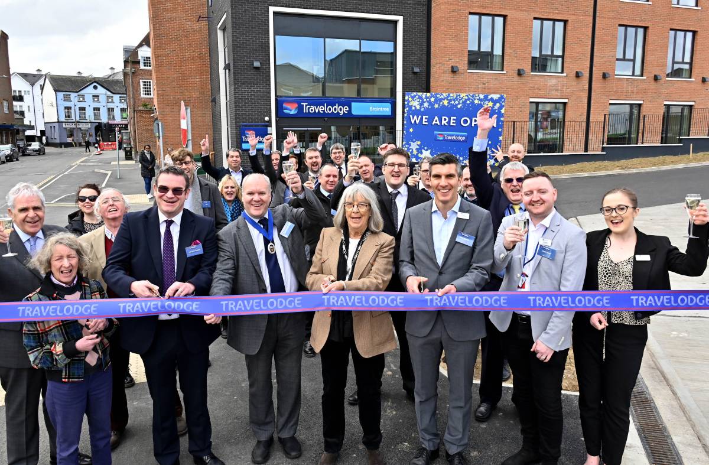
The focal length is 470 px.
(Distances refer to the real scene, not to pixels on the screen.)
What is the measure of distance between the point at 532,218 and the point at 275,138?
16968 millimetres

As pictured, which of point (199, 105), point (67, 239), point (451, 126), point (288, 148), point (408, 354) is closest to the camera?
point (67, 239)

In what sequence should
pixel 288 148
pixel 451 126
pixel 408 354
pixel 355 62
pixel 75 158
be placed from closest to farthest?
pixel 408 354 < pixel 288 148 < pixel 451 126 < pixel 355 62 < pixel 75 158

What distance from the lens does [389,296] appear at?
3.54 meters

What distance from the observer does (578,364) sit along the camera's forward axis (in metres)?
3.54

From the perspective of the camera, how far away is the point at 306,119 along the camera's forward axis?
19.6m

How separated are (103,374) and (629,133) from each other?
26963 millimetres

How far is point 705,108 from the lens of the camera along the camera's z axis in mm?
25203

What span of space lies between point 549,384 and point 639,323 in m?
0.75

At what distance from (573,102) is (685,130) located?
25.2 feet

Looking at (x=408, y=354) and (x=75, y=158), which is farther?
(x=75, y=158)

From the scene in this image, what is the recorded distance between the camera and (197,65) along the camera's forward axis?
27.3m

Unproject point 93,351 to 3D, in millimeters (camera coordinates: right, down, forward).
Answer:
(-1814, 830, 3283)

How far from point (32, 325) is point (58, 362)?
1.03 feet

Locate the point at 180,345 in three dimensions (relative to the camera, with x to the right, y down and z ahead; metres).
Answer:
(-1.32, 0.85, 3.57)

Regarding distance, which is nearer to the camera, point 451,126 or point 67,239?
point 67,239

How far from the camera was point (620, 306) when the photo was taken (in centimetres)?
325

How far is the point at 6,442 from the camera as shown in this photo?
394 centimetres

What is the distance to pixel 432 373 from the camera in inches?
146

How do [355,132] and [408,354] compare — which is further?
[355,132]

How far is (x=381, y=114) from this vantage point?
20188mm

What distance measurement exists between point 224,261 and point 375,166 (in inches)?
150

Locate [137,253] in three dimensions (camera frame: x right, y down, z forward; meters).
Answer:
(-1.61, 0.16, 3.51)
